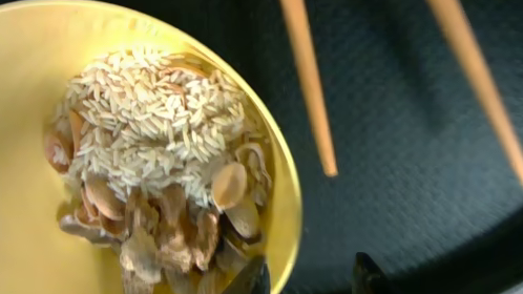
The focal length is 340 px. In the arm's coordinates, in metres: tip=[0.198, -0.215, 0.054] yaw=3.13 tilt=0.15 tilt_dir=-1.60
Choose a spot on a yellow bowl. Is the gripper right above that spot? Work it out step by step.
Yellow bowl: at (19, 170)
Going straight down, the gripper lands at: (311, 184)
Offset right in the image ≈ -0.117 m
Offset up in the image ≈ 0.012 m
Image right, in the arm's axes = (cos(yaw), sin(yaw)) = (cos(3.13), sin(3.13)) = (-1.000, 0.012)
Image up, in the arm's axes = (-sin(yaw), cos(yaw)) = (-0.012, -1.000)
Move = offset right * image right + offset up * image up = -0.117 * (-1.000, 0.012) + 0.012 * (-0.012, -1.000) = (0.117, -0.013) m
Target = tip + move = (0.198, -0.215) + (0.117, -0.013) = (0.315, -0.228) m
Distance to move = sqrt(0.117^2 + (-0.013)^2) = 0.118 m
Lined up (within 0.02 m)? 0.118 >= 0.02, so no
